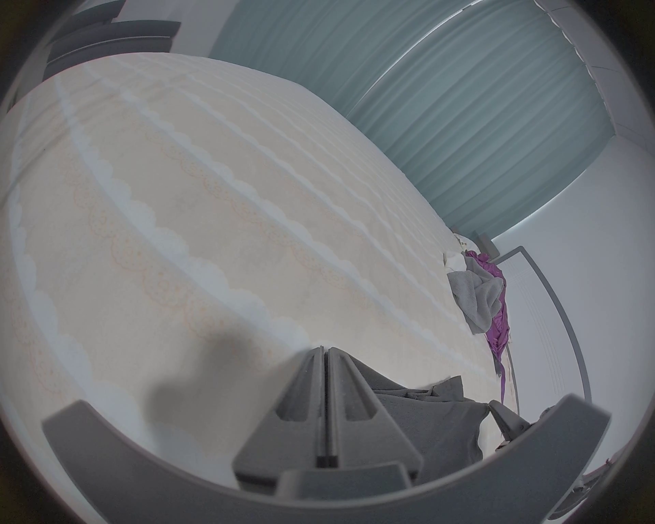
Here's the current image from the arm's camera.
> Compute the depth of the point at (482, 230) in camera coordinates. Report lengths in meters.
1.342 meters
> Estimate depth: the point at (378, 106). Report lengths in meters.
1.011 meters
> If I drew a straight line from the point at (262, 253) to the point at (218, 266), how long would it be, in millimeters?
31 millimeters
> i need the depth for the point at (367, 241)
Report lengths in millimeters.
209 millimeters
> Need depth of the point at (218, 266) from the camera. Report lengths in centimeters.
9.1 centimeters
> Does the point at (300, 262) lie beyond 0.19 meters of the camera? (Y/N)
N
